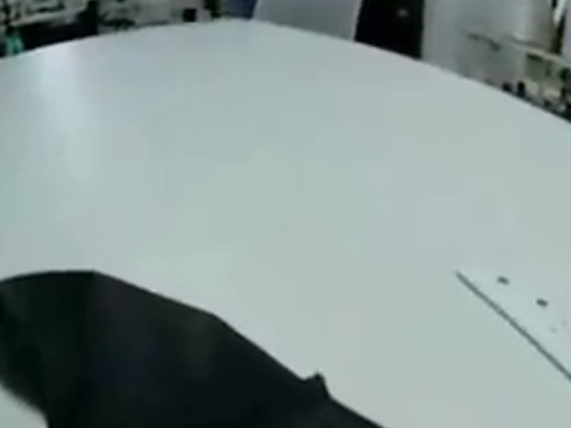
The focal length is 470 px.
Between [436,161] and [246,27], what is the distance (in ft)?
3.866

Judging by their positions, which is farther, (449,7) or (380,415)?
(449,7)

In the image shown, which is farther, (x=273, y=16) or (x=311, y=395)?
(x=273, y=16)

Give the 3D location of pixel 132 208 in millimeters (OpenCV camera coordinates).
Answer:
(-128, -7, 388)

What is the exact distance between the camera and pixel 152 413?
0.195 meters

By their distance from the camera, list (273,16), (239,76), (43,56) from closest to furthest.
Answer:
(239,76) → (43,56) → (273,16)

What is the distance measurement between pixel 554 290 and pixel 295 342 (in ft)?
0.694

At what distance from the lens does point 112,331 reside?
0.726 ft

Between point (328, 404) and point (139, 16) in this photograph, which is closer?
point (328, 404)

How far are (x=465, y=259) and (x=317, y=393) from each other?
0.181 m

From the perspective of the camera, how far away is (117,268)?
311 mm

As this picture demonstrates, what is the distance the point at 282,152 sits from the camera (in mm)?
500

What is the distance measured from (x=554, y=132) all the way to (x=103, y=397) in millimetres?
778

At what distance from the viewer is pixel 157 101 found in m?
0.682

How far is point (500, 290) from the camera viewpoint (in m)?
0.313

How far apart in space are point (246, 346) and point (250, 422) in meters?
0.051

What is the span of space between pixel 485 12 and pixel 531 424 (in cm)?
277.5

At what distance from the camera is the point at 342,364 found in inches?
9.67

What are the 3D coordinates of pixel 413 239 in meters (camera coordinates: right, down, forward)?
(0.101, 0.017, 0.363)

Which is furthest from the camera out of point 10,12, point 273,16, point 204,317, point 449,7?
point 10,12

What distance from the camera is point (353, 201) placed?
41.1 cm

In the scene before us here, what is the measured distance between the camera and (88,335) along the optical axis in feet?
0.724

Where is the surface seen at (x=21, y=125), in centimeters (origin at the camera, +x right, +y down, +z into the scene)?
(-38.4, -14.9, 62.3)
